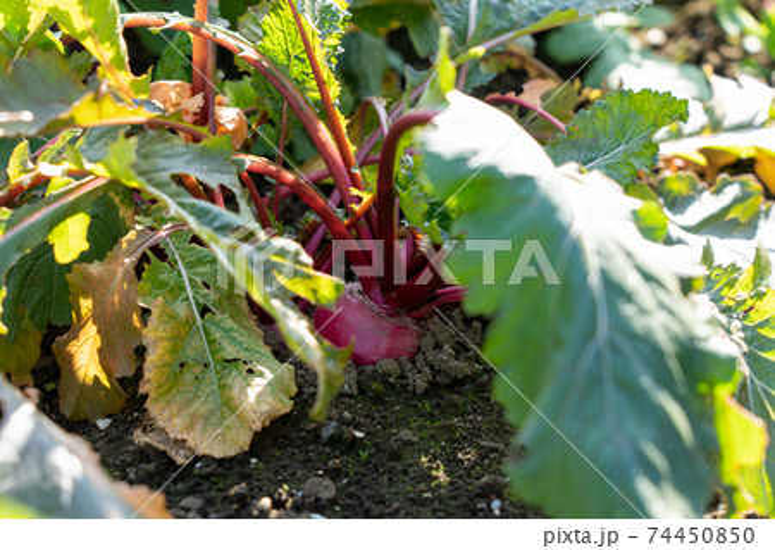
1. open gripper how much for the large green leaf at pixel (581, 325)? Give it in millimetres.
around 113 mm
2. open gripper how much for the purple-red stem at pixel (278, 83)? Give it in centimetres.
around 1.0 cm
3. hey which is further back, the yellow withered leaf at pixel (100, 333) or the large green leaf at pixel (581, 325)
the yellow withered leaf
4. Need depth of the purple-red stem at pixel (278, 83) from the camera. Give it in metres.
around 0.839 m
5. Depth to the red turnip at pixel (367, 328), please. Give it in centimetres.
around 81.6 cm
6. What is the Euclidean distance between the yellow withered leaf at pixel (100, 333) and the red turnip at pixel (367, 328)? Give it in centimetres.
around 18.1 cm
